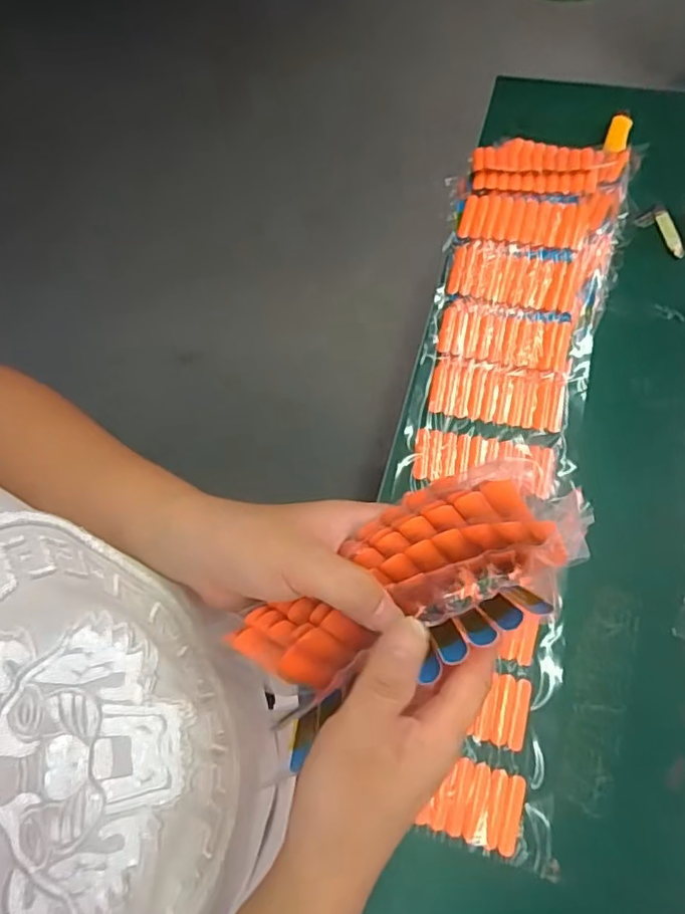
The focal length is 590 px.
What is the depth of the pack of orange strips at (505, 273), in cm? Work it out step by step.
Opposite edges: (451, 265), (580, 291)
True size ≈ 16.8 cm
Apparent size = √((580 - 451)² + (291 - 265)²) = 132 px
Distance from the camera = focal length × true size / apparent size = 590 × 16.8 / 132 = 75.1 cm
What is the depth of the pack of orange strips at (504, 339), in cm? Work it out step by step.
Opposite edges: (440, 323), (569, 351)
True size ≈ 16.4 cm
Apparent size = √((569 - 440)² + (351 - 323)²) = 132 px
Distance from the camera = focal length × true size / apparent size = 590 × 16.4 / 132 = 73.3 cm
